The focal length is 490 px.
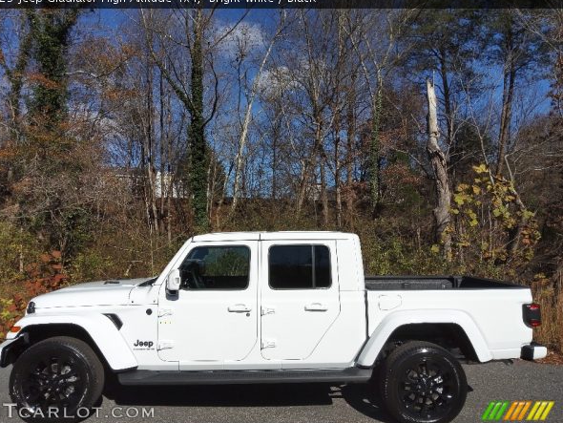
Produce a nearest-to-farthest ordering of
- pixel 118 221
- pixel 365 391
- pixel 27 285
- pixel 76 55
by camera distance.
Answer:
pixel 365 391 → pixel 27 285 → pixel 118 221 → pixel 76 55

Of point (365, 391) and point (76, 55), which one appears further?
point (76, 55)

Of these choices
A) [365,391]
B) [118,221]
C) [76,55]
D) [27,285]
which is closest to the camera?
[365,391]

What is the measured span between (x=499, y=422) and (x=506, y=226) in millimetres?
6336

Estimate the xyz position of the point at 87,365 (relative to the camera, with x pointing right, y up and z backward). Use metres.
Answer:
(-1.77, -1.40, -4.42)

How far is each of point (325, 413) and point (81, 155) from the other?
15052 mm

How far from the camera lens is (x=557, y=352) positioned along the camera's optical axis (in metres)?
6.93

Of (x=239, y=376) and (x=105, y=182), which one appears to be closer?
(x=239, y=376)

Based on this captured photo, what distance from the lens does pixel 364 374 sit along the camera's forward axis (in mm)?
4456

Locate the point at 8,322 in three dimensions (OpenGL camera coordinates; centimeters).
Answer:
(-445, -180, -791)

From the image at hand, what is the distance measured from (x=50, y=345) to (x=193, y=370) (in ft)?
4.38

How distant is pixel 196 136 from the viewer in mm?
18661

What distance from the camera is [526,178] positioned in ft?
73.9

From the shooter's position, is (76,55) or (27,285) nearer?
(27,285)

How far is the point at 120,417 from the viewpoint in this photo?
4.65 meters

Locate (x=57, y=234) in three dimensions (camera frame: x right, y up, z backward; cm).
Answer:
(-735, -75, -1600)

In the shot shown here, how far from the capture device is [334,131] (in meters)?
23.7

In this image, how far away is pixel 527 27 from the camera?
17.7 m

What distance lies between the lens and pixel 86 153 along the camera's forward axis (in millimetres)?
17523

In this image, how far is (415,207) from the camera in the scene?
21429 mm

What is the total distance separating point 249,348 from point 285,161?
21.6 m

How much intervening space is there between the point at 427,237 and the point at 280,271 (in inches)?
419

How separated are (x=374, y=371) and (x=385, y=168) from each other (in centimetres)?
2209
